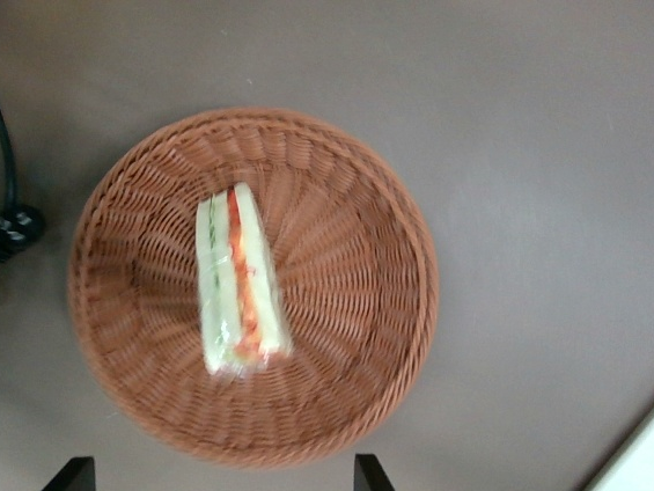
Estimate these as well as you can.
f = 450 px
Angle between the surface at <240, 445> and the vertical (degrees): 34
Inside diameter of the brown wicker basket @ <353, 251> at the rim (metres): 0.27
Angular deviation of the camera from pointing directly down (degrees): 8
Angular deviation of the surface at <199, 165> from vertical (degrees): 29
